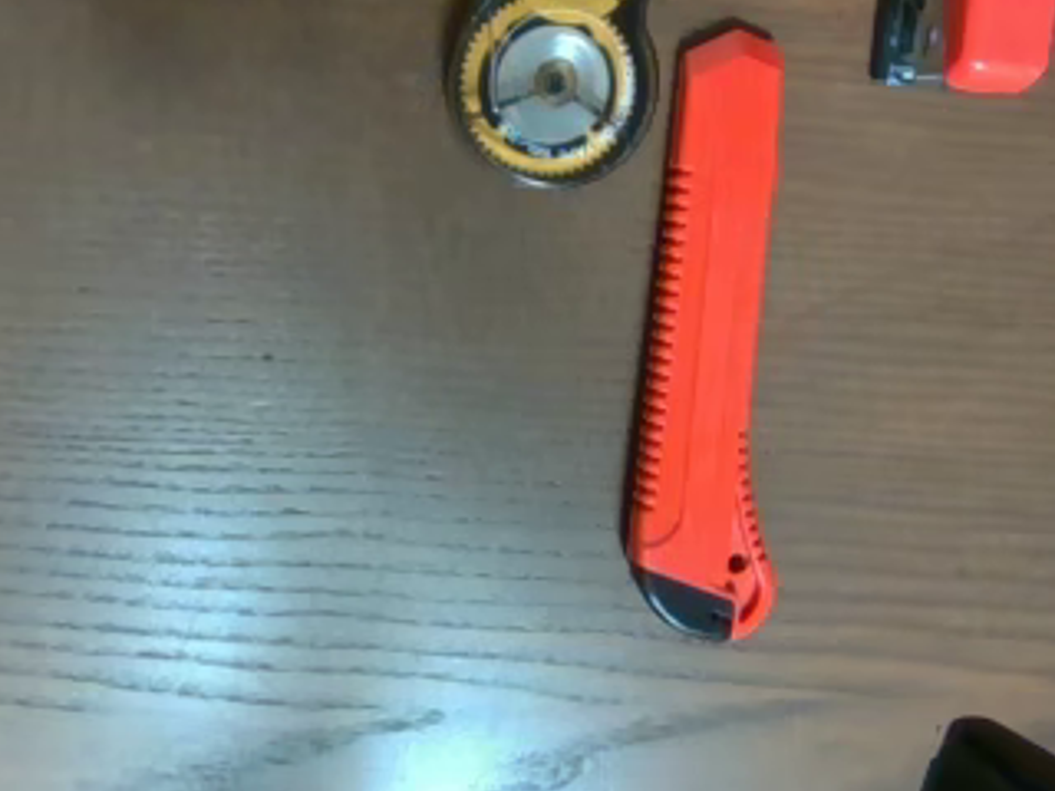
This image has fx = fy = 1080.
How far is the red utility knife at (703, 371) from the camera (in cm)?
26.2
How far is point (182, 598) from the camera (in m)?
0.270
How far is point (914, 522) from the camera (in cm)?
28.8
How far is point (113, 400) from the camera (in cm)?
25.8
